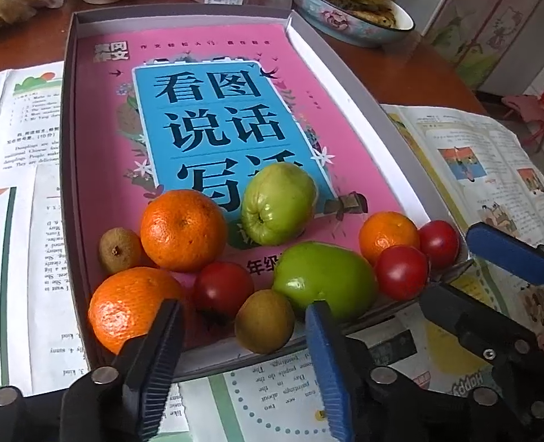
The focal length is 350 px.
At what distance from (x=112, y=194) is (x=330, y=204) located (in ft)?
0.452

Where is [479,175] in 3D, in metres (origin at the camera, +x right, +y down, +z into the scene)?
(0.227, -0.049, 0.330)

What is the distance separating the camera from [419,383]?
18.7 cm

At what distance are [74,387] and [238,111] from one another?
0.223 m

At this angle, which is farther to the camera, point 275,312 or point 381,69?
point 381,69

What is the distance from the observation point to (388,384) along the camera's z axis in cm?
7.4

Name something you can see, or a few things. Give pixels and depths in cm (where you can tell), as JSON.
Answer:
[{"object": "pink book cover", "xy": [199, 70], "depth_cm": 26.9}, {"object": "shallow box lid", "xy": [75, 149]}]

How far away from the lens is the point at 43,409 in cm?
6.2

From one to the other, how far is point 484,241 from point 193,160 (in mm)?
181

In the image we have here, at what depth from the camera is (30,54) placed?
246mm

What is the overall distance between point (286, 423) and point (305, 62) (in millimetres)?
305

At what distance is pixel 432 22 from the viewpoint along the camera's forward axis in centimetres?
141.4

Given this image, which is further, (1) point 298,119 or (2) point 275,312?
(1) point 298,119

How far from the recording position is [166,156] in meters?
0.211

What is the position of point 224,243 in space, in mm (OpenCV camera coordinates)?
(-23, 11, 165)

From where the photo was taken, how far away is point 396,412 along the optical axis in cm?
6.4

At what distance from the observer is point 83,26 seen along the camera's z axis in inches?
9.62

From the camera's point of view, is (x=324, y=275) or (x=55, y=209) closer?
(x=324, y=275)
